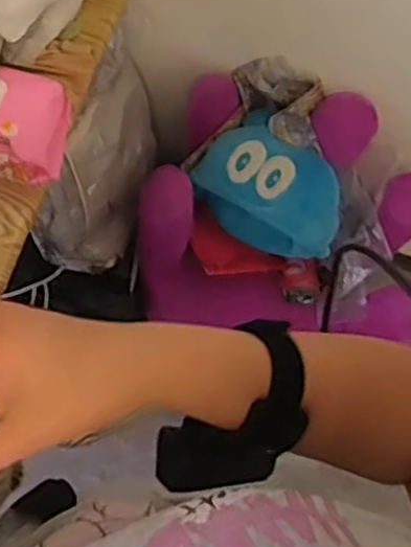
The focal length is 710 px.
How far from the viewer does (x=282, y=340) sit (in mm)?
418

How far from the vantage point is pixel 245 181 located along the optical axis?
117.8 centimetres

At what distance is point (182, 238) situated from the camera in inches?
48.89

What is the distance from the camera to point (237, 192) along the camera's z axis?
1186 millimetres

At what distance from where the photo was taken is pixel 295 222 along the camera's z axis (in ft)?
3.983

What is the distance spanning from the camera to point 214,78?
3.927 feet

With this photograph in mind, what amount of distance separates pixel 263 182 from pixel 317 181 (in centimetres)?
10.8

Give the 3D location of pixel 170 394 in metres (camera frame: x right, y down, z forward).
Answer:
(-0.019, 0.062, 0.383)

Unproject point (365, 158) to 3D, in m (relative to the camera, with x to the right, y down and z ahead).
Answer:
(0.268, -0.200, 1.253)

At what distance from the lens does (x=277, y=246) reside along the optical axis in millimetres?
1254

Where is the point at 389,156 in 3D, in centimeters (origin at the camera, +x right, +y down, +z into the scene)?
(30.4, -20.2, 124.2)

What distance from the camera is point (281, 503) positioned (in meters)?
0.326

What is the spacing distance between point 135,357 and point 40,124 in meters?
0.470

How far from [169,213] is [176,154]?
246 mm

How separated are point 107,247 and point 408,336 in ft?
1.662

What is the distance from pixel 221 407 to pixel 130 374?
51 millimetres

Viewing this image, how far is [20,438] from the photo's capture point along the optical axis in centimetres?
34.5

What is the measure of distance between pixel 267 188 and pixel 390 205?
20.8 centimetres
